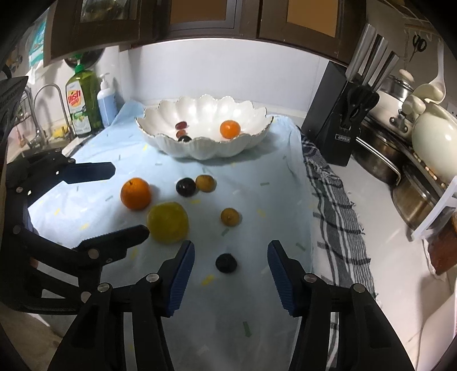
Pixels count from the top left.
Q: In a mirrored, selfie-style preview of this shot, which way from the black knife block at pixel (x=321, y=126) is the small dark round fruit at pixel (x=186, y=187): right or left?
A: Right
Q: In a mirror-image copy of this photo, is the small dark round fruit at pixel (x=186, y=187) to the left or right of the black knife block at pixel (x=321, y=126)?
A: Right
